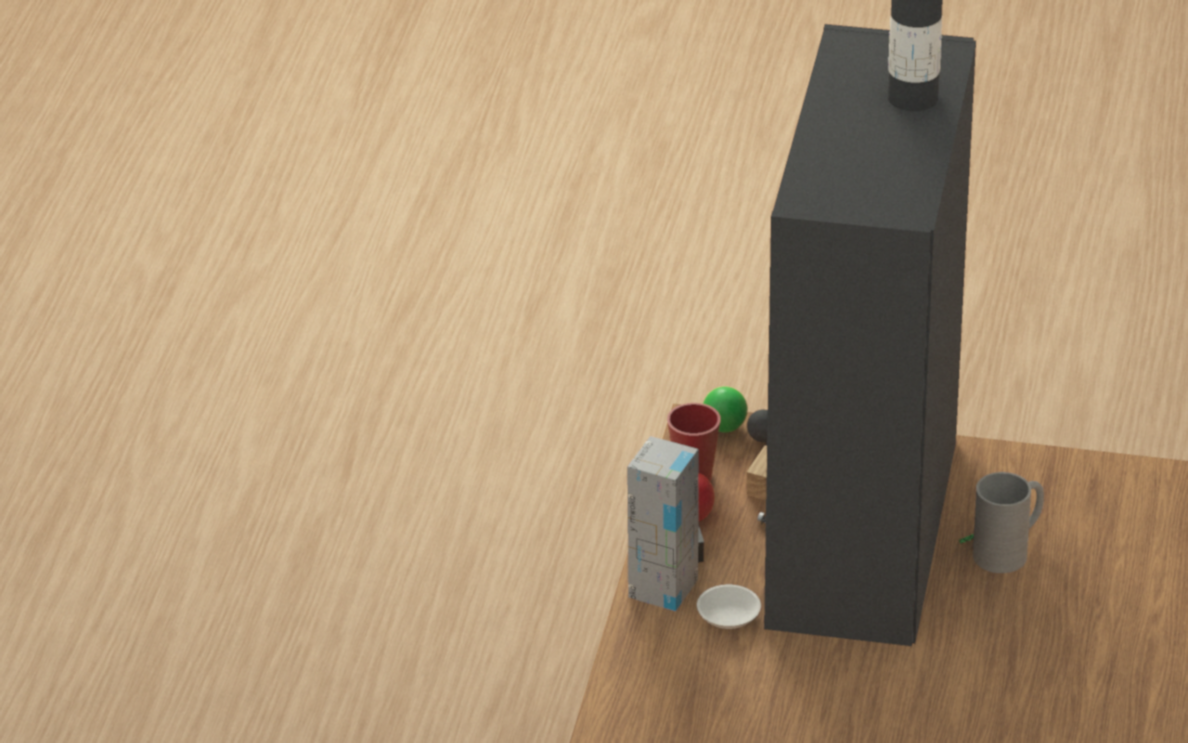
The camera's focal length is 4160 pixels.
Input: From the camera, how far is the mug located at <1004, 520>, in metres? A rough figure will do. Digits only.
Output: 5.1
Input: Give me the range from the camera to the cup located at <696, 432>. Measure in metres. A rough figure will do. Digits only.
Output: 5.3
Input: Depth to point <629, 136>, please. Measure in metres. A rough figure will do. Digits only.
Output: 7.1
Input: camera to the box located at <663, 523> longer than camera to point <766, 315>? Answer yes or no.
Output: No.
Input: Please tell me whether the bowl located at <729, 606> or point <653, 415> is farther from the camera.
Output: point <653, 415>
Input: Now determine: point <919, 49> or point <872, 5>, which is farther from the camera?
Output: point <872, 5>
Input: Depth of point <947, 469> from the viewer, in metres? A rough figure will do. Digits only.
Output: 5.3
